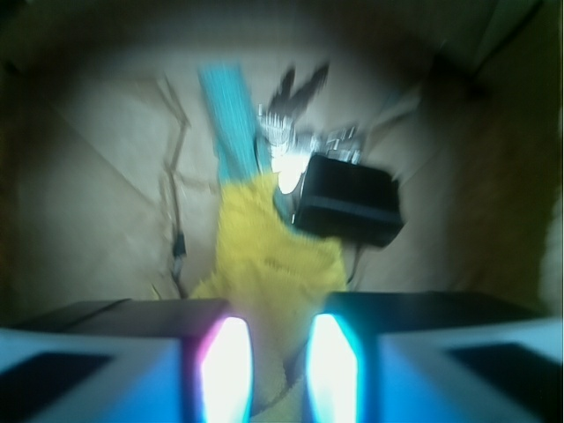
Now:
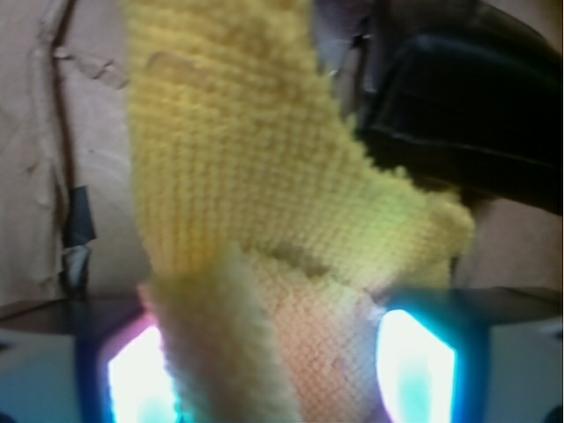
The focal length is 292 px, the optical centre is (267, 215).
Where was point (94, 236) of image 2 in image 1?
[185, 255]
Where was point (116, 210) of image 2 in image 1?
[196, 243]
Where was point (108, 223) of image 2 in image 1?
[192, 249]
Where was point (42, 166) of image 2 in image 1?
[166, 224]
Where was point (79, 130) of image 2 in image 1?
[182, 209]
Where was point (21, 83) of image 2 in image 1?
[157, 187]
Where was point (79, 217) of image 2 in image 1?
[180, 246]
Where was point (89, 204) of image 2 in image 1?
[185, 241]
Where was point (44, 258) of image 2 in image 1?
[163, 264]
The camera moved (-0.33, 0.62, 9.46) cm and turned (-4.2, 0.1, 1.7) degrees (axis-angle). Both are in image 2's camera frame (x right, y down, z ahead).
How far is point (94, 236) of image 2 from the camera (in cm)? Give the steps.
Same point in image 1: (185, 255)
Lens distortion: small
Without the rotation = (185, 255) rotated by (4.2, -0.1, -1.7) degrees = (186, 236)
Parallax in x = 186 - 94 = 92 px
Pixels from centre = 186 - 267 = -81 px
Depth = (focal length × move right - pixels from centre × move ahead) / parallax = (292 × (-0.33) - (-81) × 9.46) / 92 = (-96.36 - (-766.26)) / 92 = 669.9 / 92 = 7.3 cm
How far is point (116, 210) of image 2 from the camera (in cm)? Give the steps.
Same point in image 1: (196, 243)
Lens distortion: small
Without the rotation = (196, 243) rotated by (4.2, -0.1, -1.7) degrees = (196, 224)
Parallax in x = 196 - 116 = 80 px
Pixels from centre = 196 - 267 = -71 px
Depth = (focal length × move right - pixels from centre × move ahead) / parallax = (292 × (-0.33) - (-71) × 9.46) / 80 = (-96.36 - (-671.66)) / 80 = 575.3 / 80 = 7.2 cm
